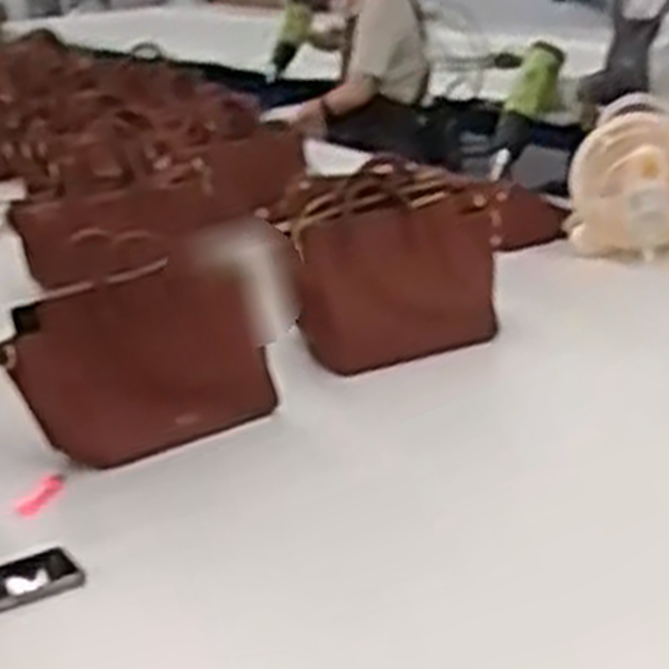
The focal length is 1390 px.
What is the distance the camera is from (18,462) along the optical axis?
1.60 meters

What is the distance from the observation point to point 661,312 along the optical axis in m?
1.95

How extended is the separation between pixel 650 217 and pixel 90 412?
3.452 feet

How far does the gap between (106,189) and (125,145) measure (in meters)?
0.41

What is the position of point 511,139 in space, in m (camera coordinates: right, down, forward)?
(0.357, -0.391, 2.794)

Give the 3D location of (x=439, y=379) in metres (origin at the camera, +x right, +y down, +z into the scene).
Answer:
(0.145, 0.062, 1.915)

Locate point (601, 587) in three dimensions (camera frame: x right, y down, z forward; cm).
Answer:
(30.3, 28.7, 155.6)

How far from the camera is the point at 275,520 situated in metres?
1.46

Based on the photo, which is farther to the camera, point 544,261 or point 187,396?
point 544,261

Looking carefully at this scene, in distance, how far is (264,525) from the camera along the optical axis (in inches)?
57.34

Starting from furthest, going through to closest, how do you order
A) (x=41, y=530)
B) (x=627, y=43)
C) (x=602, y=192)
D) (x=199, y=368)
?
(x=627, y=43) > (x=602, y=192) > (x=199, y=368) > (x=41, y=530)

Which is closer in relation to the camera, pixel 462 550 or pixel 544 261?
pixel 462 550

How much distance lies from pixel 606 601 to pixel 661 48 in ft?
4.27

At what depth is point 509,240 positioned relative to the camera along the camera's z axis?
2479 mm

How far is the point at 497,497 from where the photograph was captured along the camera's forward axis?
5.217ft

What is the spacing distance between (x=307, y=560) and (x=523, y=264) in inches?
45.23

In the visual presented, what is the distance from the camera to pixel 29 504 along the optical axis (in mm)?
1524

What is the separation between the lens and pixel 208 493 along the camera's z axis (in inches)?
59.31

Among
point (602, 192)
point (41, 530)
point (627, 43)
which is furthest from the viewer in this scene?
point (627, 43)

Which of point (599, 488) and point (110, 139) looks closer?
point (599, 488)

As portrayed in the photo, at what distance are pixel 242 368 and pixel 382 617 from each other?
34.9cm

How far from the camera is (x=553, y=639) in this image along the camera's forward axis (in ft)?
5.08

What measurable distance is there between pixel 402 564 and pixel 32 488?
427 mm
